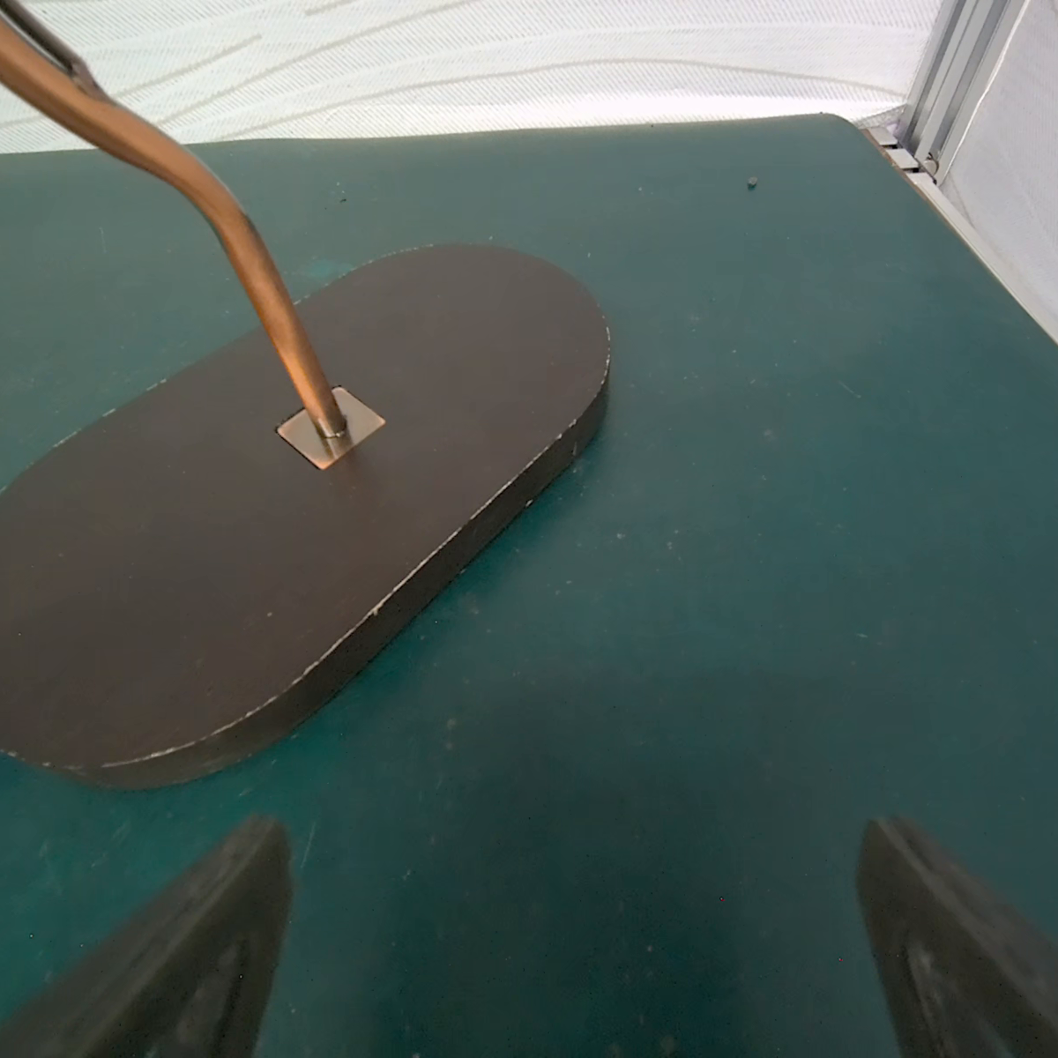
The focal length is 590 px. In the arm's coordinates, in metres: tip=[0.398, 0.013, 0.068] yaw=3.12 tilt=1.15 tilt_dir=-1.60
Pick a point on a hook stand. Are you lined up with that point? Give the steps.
Hook stand: pixel (249, 531)
Going straight down, the gripper lands at: (566, 922)
Error right in the picture ≈ -0.094 m
Error up in the picture ≈ 0.087 m
Picture right, in the arm's axes = (cos(yaw), sin(yaw)) = (cos(3.12), sin(3.12)) = (-1.000, 0.022)
Picture up, in the arm's axes = (-sin(yaw), cos(yaw)) = (-0.022, -1.000)
Move = error right × picture right + error up × picture up = -0.094 × (-1.000, 0.022) + 0.087 × (-0.022, -1.000) = (0.092, -0.089) m
New position = tip + move = (0.398, 0.013) + (0.092, -0.089) = (0.490, -0.076) m
Distance to move = √(0.092² + (-0.089)²) = 0.128 m
Lined up (within 0.02 m)? 0.128 ≥ 0.02, so no
